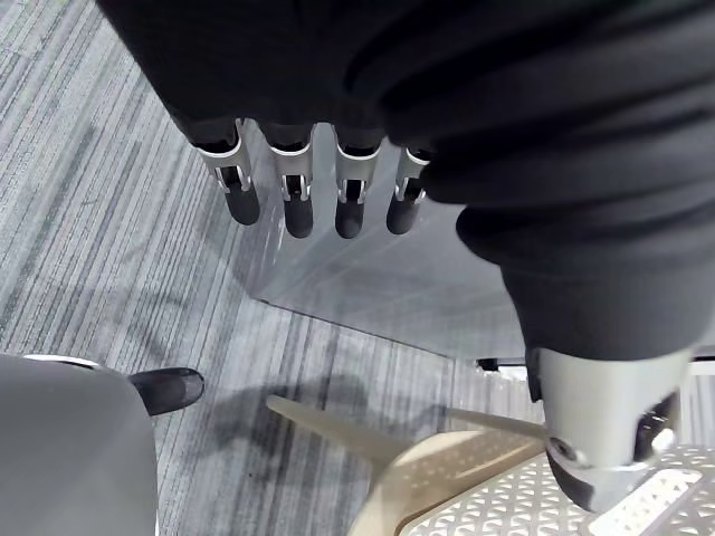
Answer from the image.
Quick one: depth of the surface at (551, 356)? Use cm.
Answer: Somewhere near 6.6 cm.
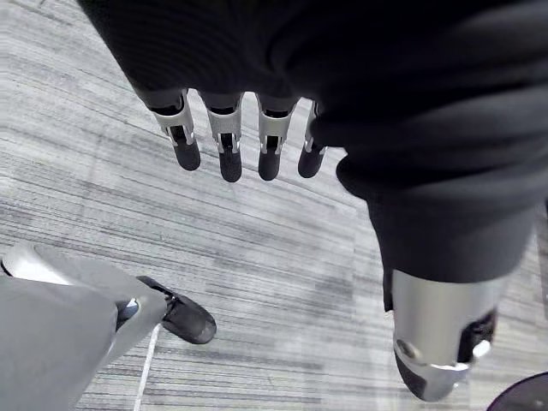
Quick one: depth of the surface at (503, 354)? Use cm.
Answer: Somewhere near 83.6 cm.
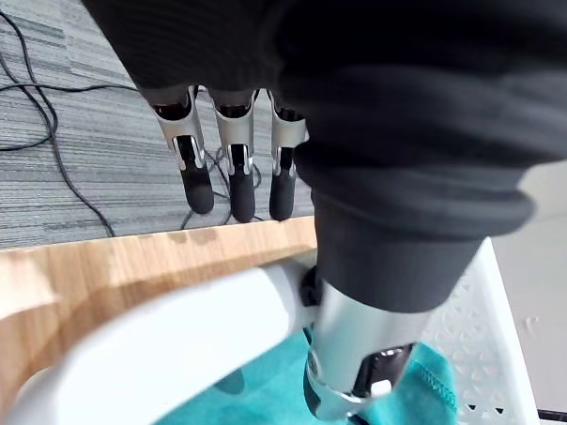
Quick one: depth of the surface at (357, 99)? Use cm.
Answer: Somewhere near 4.9 cm.
